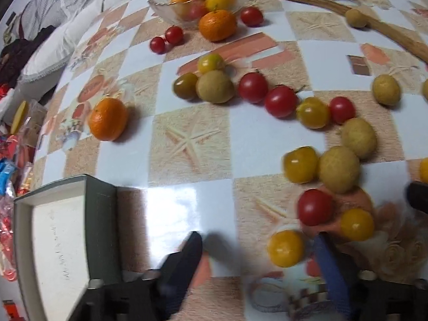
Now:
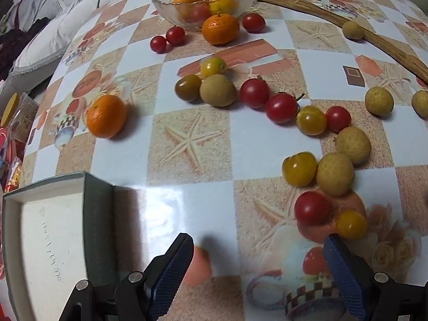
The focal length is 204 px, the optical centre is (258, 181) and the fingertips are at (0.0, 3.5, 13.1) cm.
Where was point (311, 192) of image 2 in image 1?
[313, 189]
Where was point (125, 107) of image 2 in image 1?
[126, 109]
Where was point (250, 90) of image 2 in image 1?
[248, 84]
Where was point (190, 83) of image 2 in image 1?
[188, 81]
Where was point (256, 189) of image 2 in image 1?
[257, 187]
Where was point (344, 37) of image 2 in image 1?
[347, 26]
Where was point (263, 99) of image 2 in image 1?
[261, 93]
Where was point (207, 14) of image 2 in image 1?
[203, 12]
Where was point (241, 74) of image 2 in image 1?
[240, 69]
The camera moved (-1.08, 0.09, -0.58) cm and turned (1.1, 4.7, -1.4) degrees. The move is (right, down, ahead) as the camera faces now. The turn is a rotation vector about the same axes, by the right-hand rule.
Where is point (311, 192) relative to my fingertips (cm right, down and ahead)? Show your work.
Same point in image 1: (313, 189)
Lens distortion: small
With the camera's turn undone = (313, 189) rotated by (-1.1, -4.7, 1.4) degrees = (295, 194)
Parallax in x = 295 - 311 = -16 px
Pixels from centre = 295 - 258 = 37 px
Depth = (focal length * move right - pixels from centre * move ahead) / parallax = (204 * (-1.08) - 37 * (-0.58)) / (-16) = (-220.32 - (-21.46)) / (-16) = -198.86 / (-16) = 12.4 cm
Right of the camera = (x - centre x) * depth / focal length = (311 - 258) * 12.4 / 204 = 3.2 cm
Down from the camera = (y - centre y) * depth / focal length = (192 - 181) * 12.4 / 204 = 0.7 cm
Offset = (right, down, depth) - fingertips = (3.2, 0.7, 12.4) - (0.0, 3.5, 13.1) = (3.2, -2.8, -0.7) cm
Would closing now pinch that exact spot? no
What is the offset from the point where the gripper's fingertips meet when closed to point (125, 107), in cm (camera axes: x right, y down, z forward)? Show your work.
Same point in image 1: (126, 109)
Lens distortion: noticeable, but triangulation still works here
With the camera's turn undone = (126, 109) rotated by (-1.1, -4.7, 1.4) degrees = (104, 106)
Parallax in x = 104 - 125 = -21 px
Pixels from centre = 104 - 258 = -154 px
Depth = (focal length * move right - pixels from centre * move ahead) / parallax = (204 * (-1.08) - (-154) * (-0.58)) / (-21) = (-220.32 - 89.32) / (-21) = -309.64 / (-21) = 14.7 cm
Right of the camera: about -12.0 cm
Down from the camera: about -6.6 cm
Offset = (right, down, depth) - fingertips = (-12.0, -6.6, 14.7) - (0.0, 3.5, 13.1) = (-12.0, -10.1, 1.6) cm
Would closing now pinch that exact spot? no
